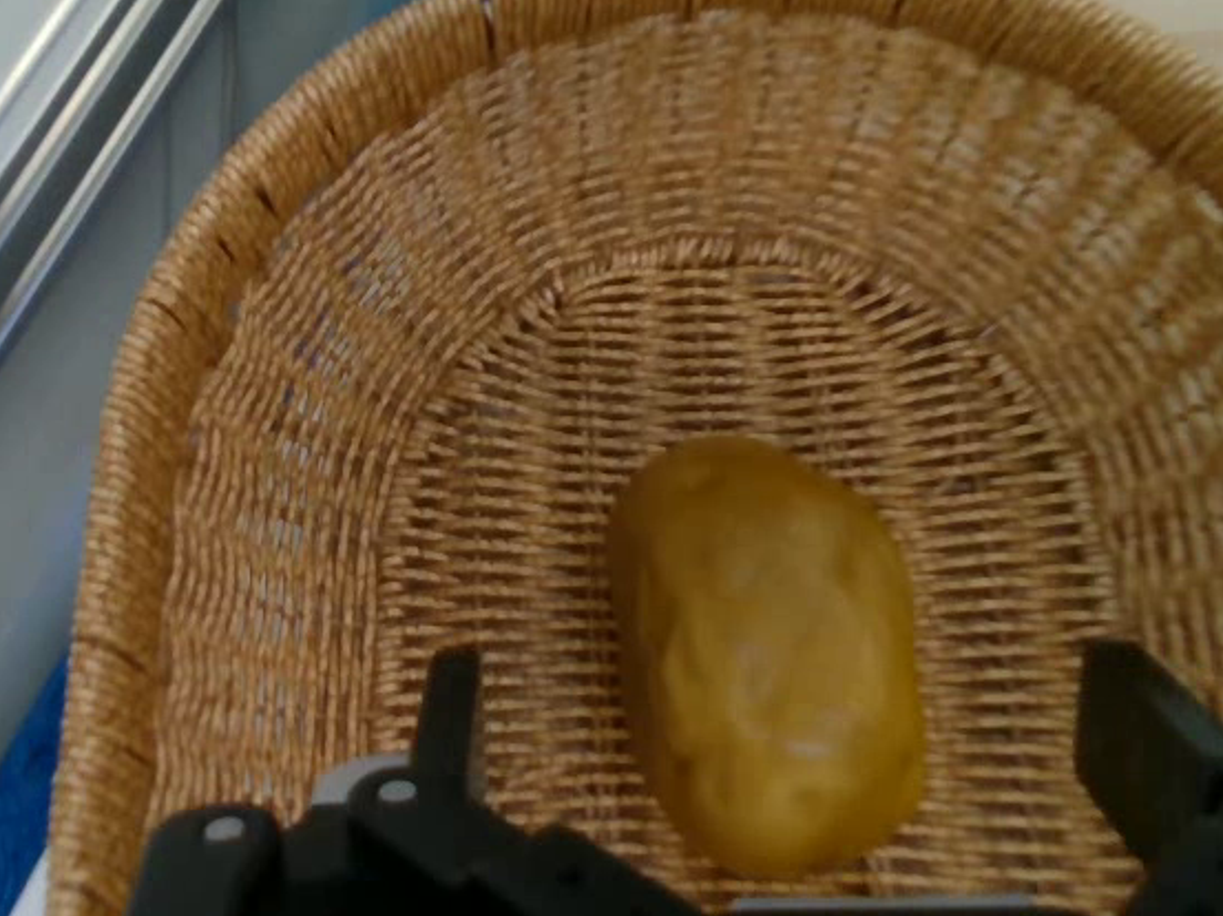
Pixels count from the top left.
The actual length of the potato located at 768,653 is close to 9.3 cm.
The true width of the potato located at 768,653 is 6.0 cm.
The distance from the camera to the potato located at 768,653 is 26.1 cm.
